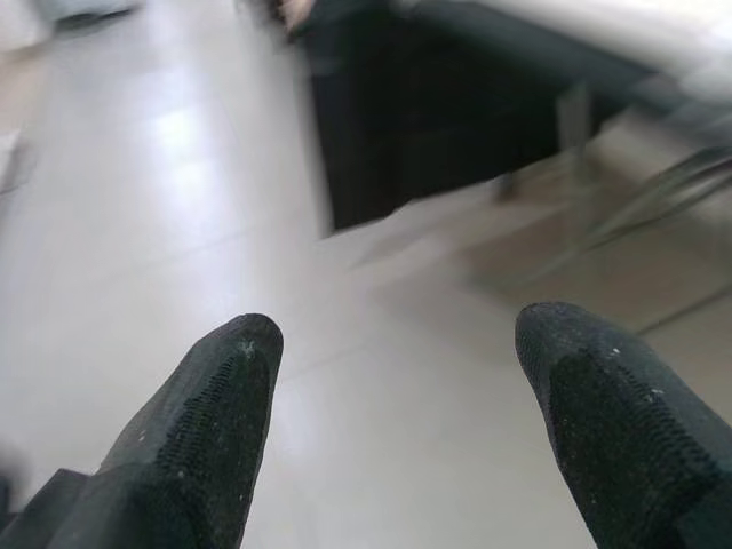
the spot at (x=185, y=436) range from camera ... 6cm
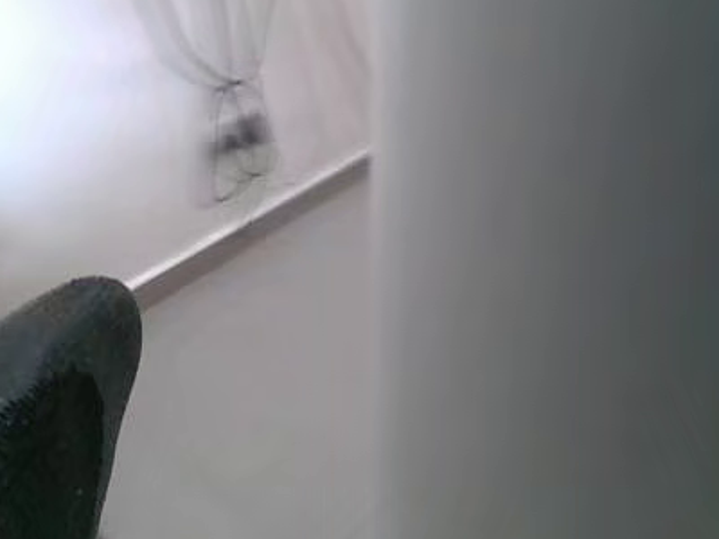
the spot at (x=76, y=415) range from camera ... 7cm
